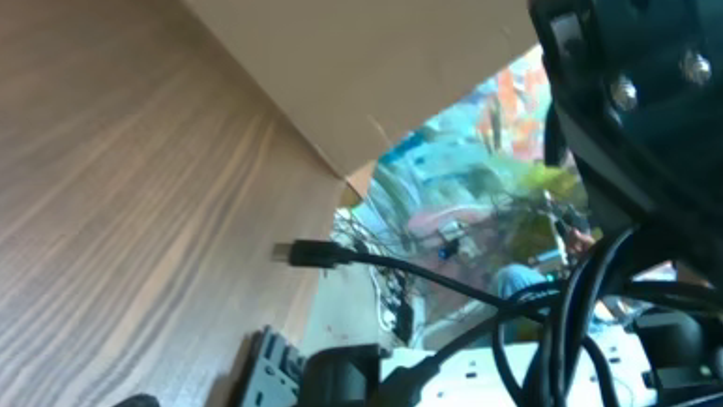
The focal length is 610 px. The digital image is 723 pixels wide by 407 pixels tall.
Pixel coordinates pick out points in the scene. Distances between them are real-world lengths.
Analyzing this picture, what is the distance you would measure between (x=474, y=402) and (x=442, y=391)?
0.079ft

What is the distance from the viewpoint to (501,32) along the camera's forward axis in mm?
836

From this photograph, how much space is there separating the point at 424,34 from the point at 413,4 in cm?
4.4

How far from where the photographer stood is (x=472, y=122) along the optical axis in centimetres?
258.4

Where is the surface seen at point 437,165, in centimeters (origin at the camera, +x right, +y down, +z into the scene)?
(34.6, -16.8, 270.3)

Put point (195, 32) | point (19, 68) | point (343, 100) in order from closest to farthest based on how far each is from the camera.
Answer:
point (19, 68)
point (195, 32)
point (343, 100)

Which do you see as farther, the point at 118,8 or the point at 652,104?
the point at 118,8

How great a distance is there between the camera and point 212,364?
22.53 inches

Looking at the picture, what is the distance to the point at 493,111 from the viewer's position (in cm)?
255.0

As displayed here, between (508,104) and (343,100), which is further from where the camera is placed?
(508,104)

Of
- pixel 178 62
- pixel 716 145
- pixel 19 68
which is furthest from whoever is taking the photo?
pixel 178 62

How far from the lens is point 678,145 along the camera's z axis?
164mm

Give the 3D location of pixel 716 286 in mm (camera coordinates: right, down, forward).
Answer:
(92, 21, 146)

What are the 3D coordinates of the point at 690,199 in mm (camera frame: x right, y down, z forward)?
(85, -1, 146)

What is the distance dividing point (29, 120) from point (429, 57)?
1.680 feet

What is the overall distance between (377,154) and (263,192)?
0.237 m

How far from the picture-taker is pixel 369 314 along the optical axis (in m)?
2.519

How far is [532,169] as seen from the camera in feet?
8.711

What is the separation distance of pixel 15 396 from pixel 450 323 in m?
2.385

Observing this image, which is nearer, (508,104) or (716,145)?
(716,145)

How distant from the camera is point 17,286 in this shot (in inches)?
18.40

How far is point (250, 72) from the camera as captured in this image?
915mm

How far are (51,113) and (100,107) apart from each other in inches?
2.33
